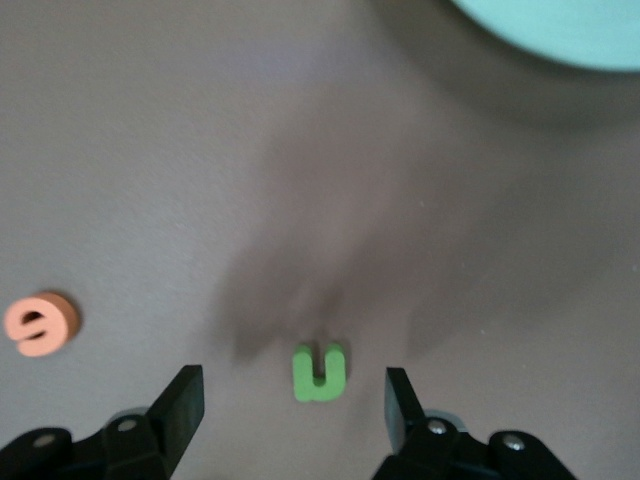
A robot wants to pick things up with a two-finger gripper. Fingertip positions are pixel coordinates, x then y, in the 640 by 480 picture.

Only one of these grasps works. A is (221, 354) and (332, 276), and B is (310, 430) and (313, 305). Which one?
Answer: B

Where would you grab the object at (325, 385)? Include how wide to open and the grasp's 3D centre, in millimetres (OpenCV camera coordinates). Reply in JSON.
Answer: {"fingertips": [[269, 373], [369, 367]], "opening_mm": 46, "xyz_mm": [-2, 59, 177]}

